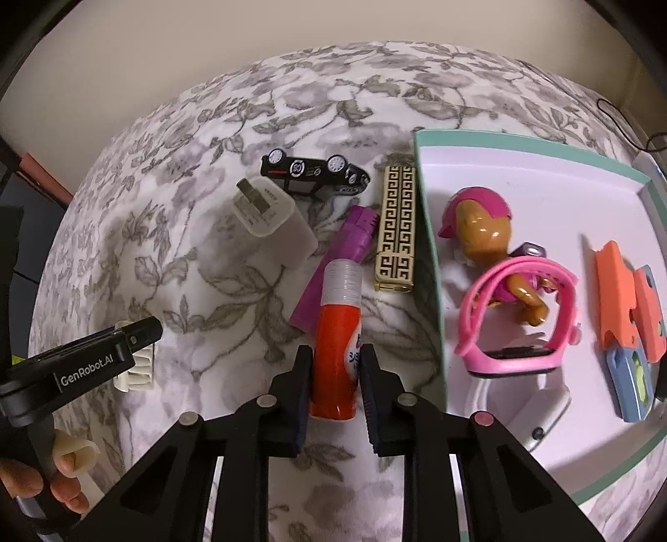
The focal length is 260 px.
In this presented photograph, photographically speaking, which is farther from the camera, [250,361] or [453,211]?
[250,361]

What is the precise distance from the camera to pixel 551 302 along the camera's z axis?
110mm

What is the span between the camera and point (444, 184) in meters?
0.149

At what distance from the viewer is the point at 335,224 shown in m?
0.160

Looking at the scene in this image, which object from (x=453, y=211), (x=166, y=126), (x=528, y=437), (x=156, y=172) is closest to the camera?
(x=528, y=437)

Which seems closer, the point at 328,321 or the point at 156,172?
the point at 328,321

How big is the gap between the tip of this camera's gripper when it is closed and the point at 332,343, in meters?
0.025

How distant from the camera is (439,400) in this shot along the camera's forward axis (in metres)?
0.114

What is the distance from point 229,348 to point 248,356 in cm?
1.5

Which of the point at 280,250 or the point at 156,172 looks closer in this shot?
the point at 280,250

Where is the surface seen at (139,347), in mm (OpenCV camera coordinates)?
(-130, 41, 133)

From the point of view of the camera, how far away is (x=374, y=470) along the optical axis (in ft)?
0.354

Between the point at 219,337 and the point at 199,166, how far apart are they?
184 mm

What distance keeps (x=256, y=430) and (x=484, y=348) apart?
11.4cm

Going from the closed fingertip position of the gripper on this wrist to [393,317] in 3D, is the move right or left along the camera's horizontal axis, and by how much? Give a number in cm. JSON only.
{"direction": "right", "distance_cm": 3.1}

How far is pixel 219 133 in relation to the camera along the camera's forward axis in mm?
234

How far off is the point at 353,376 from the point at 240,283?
0.098 metres

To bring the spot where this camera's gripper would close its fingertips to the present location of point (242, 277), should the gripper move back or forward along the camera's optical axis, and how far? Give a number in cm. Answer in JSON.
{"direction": "forward", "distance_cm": 3.3}

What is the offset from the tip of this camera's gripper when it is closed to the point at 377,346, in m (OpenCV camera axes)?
(0.023, -0.005, 0.001)

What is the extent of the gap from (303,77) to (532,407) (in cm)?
38.4

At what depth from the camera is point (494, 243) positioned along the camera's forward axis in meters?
0.099

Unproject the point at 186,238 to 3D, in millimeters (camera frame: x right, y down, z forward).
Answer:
(-123, -41, 189)

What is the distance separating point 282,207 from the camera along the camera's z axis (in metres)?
0.122

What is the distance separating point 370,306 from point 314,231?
0.061 metres

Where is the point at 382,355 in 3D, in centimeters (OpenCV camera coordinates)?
(2.6, 3.6, 12.8)

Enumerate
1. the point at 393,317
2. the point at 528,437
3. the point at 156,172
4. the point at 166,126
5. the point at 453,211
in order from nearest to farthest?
1. the point at 528,437
2. the point at 453,211
3. the point at 393,317
4. the point at 156,172
5. the point at 166,126

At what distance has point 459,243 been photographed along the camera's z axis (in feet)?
0.442
